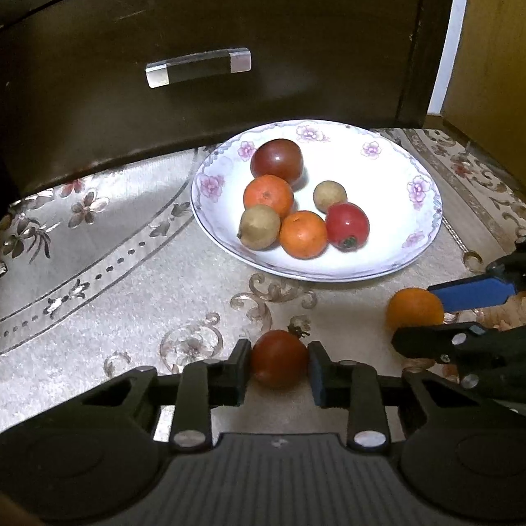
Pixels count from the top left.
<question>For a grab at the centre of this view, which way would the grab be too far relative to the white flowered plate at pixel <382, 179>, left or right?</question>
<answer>Left.</answer>
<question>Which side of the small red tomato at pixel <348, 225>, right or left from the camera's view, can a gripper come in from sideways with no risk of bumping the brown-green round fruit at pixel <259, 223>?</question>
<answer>Right.</answer>
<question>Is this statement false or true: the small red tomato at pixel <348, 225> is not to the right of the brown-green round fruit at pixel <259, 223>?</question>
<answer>False.</answer>
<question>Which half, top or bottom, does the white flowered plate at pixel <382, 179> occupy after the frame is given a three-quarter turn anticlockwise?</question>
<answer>Bottom.</answer>
